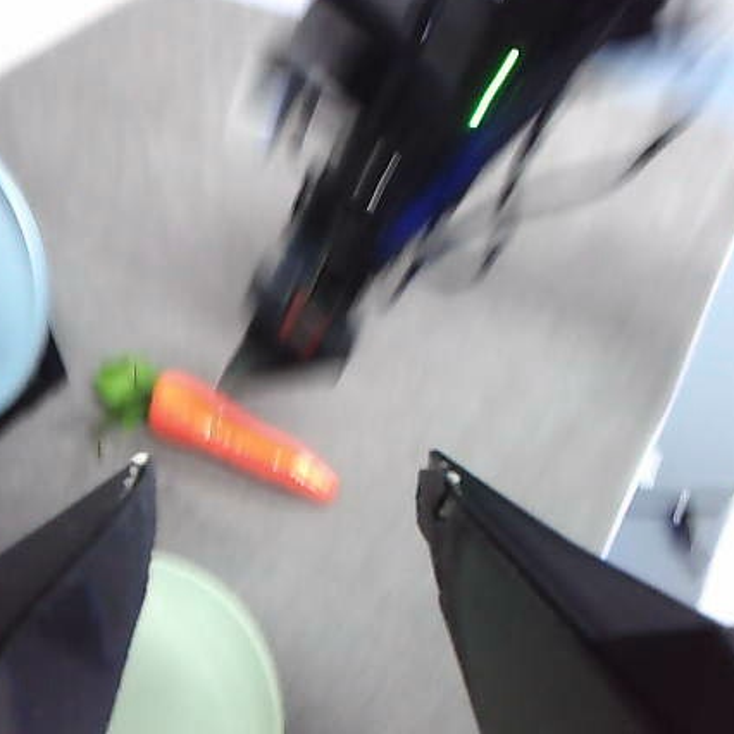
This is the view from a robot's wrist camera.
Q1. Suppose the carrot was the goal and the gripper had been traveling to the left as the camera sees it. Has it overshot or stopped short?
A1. Stopped short.

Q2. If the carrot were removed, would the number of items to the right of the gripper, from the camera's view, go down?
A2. No.

